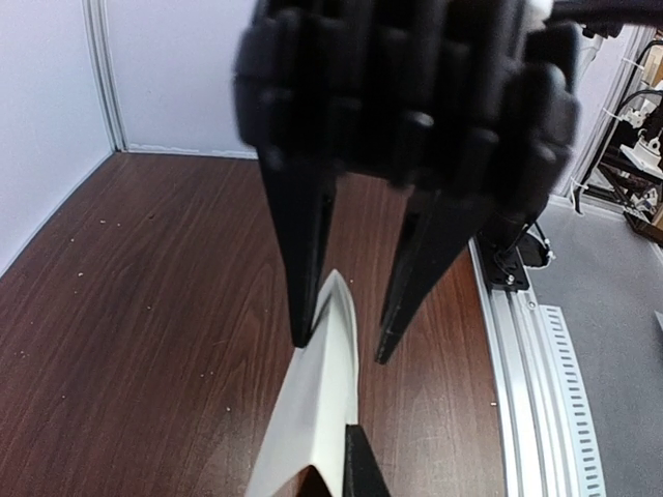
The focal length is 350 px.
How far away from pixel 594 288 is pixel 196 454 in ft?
1.93

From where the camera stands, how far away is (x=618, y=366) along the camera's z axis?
0.36m

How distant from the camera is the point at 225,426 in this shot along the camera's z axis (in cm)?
28.9

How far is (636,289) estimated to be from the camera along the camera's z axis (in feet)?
1.53

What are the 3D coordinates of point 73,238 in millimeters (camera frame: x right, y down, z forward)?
(-417, -31, 433)

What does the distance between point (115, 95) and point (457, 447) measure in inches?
33.46

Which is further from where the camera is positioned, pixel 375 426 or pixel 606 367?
pixel 606 367

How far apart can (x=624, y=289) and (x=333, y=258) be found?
50.2cm

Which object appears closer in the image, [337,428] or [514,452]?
[337,428]

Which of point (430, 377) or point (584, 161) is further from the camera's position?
point (584, 161)

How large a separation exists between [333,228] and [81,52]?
24.11 inches

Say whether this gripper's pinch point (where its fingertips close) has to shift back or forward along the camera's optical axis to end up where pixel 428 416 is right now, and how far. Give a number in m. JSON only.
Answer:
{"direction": "forward", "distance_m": 0.222}

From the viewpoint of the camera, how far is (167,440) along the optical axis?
0.27 metres

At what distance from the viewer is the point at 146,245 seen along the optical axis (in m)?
0.44

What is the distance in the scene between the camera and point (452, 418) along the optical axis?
1.029 ft

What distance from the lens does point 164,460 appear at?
25.4cm

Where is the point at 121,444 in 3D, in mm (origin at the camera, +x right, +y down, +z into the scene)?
(-209, 177, 255)

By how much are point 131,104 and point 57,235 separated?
0.34 m

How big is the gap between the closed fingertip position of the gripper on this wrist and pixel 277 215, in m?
0.07

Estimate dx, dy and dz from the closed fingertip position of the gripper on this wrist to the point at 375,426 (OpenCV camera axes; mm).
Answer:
(32, 106, 212)

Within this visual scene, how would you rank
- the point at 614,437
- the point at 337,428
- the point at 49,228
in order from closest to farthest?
the point at 337,428
the point at 614,437
the point at 49,228

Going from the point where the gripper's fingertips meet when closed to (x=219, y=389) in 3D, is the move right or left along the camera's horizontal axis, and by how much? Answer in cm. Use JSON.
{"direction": "left", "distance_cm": 12.1}

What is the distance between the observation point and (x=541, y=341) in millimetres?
384

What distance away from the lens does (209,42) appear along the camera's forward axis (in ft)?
1.69

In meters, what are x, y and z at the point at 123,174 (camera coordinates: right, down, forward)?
(-0.411, -0.160, 0.561)

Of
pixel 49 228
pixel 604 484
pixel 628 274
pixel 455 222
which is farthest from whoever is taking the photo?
pixel 628 274

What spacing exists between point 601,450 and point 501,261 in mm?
292
